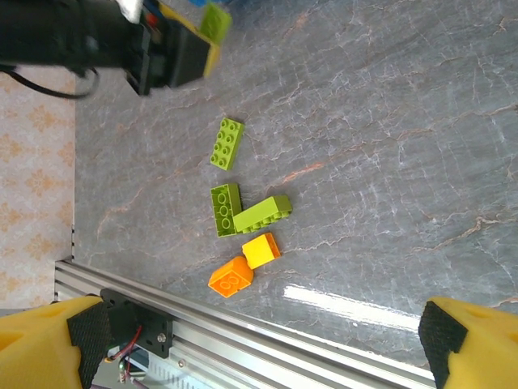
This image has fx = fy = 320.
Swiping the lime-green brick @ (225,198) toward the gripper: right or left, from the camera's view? right
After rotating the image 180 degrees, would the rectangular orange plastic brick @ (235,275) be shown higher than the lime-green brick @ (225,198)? yes
